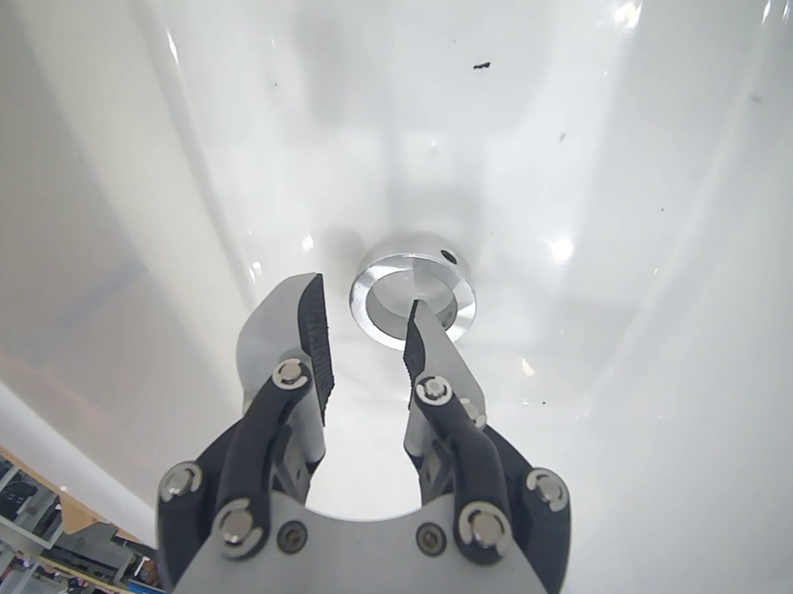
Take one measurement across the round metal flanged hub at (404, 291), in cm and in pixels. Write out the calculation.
True size ~ 4.8 cm
Edges: (349, 300), (471, 281)
Apparent size = sqrt((471 - 349)**2 + (300 - 281)**2) = 123 px
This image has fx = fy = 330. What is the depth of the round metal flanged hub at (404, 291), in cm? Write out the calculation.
Distance from the camera = focal length * true size / apparent size = 330 * 4.8 / 123 = 12.9 cm
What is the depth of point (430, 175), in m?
0.109
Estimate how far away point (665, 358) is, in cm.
13.9
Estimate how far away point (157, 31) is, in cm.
9.6
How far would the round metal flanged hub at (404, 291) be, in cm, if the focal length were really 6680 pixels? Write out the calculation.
Distance from the camera = focal length * true size / apparent size = 6680 * 4.8 / 123 = 260.7 cm
